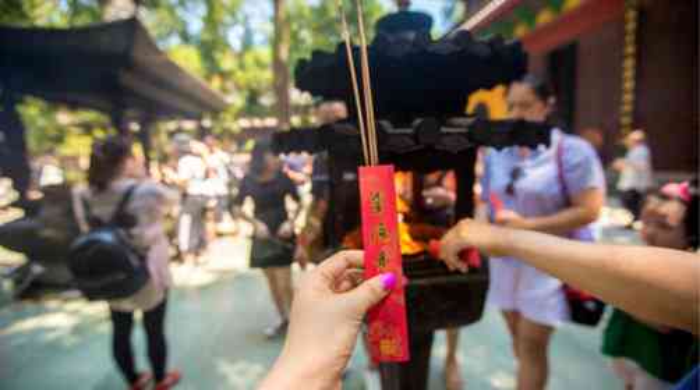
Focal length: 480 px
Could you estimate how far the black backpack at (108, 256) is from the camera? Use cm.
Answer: 267 cm
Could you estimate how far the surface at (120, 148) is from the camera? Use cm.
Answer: 261 cm
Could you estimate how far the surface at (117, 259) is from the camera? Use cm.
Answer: 271 cm
